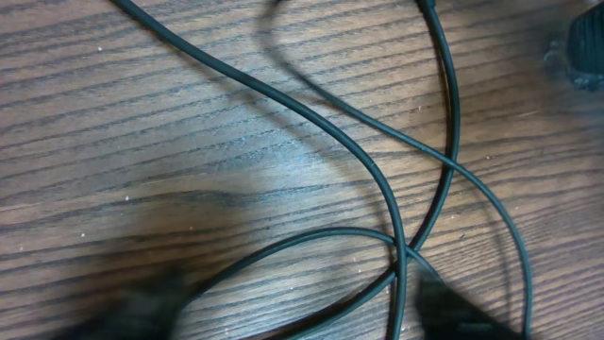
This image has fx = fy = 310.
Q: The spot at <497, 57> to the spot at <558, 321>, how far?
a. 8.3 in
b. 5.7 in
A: b
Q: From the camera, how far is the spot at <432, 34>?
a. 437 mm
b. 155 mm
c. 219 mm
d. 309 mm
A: b
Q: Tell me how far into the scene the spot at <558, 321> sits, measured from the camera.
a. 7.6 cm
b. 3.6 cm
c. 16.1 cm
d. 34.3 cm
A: c
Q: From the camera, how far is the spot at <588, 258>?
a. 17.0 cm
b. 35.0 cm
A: a
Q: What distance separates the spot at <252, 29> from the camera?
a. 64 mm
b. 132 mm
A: b
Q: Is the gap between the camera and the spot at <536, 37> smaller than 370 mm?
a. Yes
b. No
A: a
